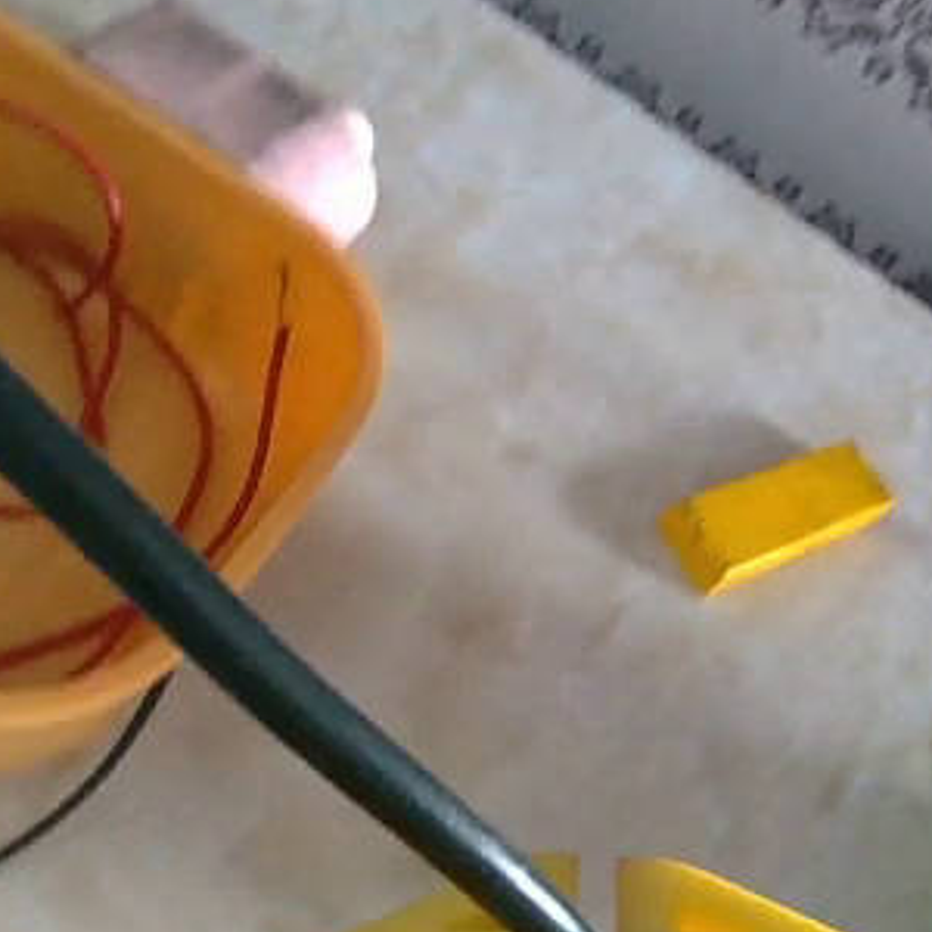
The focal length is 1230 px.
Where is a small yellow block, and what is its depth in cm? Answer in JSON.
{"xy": [762, 520], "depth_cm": 40.7}
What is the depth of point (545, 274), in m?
0.449
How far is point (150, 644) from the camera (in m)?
0.242
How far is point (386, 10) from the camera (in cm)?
49.4
